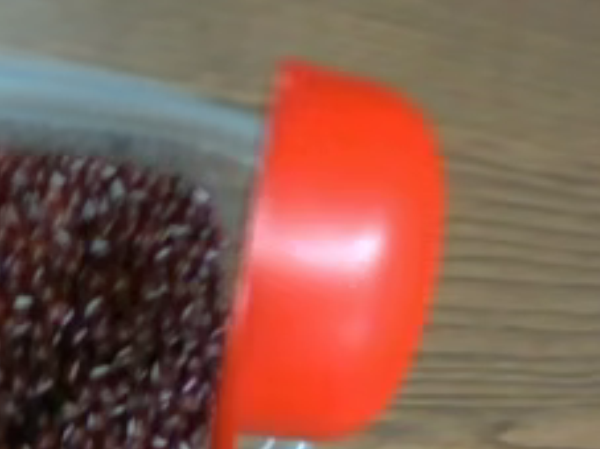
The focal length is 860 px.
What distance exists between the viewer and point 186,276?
0.856 feet

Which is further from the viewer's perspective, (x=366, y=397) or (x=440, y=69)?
(x=440, y=69)

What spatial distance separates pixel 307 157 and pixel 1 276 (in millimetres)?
134

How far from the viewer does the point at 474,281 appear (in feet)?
1.22

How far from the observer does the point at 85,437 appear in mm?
228

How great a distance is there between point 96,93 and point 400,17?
0.18 metres

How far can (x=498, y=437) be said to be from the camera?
374 millimetres

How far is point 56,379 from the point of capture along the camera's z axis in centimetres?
22.8

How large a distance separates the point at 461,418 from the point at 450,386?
0.01 metres

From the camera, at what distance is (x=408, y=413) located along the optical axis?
1.144 ft

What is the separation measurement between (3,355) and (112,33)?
125 millimetres

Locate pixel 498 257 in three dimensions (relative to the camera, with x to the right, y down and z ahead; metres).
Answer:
(0.085, 0.015, 0.379)

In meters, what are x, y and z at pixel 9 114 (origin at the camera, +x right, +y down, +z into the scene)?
(-0.073, -0.027, 0.212)

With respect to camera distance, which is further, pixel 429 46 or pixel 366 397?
pixel 429 46

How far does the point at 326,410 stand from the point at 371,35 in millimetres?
251

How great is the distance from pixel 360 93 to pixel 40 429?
0.459 feet

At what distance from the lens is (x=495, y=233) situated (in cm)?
37.9

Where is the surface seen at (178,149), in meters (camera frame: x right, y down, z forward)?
(-0.036, -0.021, 0.249)

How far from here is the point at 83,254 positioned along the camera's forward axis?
9.48 inches

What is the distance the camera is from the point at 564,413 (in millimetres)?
395
